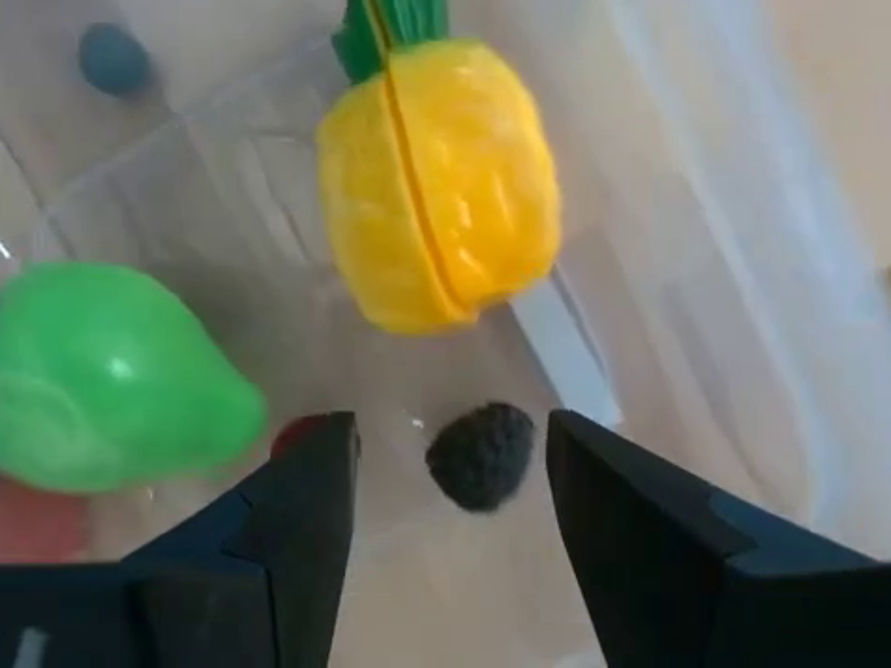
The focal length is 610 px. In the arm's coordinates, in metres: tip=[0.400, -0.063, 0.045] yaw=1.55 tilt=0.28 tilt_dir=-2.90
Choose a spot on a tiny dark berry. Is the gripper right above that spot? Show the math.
Tiny dark berry: pixel (479, 453)
Going straight down, the gripper lands at: (452, 387)
Gap right in the image: about 0.006 m
Gap up in the image: about -0.014 m
Image right, in the arm's axes = (cos(yaw), sin(yaw)) = (cos(1.55), sin(1.55)) = (0.021, 1.000)
Image up, in the arm's axes = (-sin(yaw), cos(yaw)) = (-1.000, 0.021)
Move = gap right * image right + gap up * image up = 0.006 * (0.021, 1.000) + (-0.014) * (-1.000, 0.021) = (0.014, 0.006) m
Goal = tip + move = (0.400, -0.063) + (0.014, 0.006) = (0.414, -0.057) m
Length of the move = sqrt(0.014^2 + 0.006^2) = 0.015 m
Lined up (within 0.02 m)? 0.015 < 0.02, so yes
